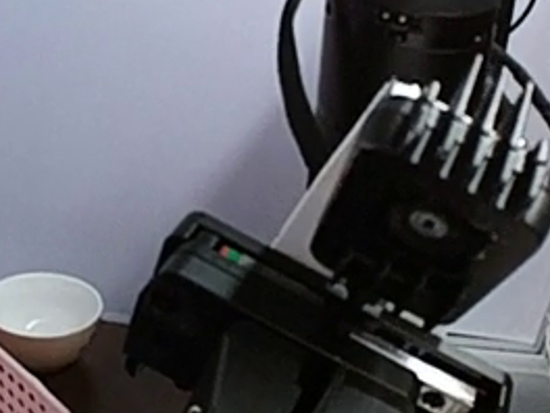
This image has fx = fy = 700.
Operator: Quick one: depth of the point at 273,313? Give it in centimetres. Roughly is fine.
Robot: 17 centimetres.
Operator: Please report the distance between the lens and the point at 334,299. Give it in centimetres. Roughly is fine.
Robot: 18 centimetres.
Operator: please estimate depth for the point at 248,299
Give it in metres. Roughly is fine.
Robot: 0.17 metres.
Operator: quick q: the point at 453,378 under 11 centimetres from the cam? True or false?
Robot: False.
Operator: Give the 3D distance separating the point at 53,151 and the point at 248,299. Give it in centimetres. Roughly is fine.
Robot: 63 centimetres.
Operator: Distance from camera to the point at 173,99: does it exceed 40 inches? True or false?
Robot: False.
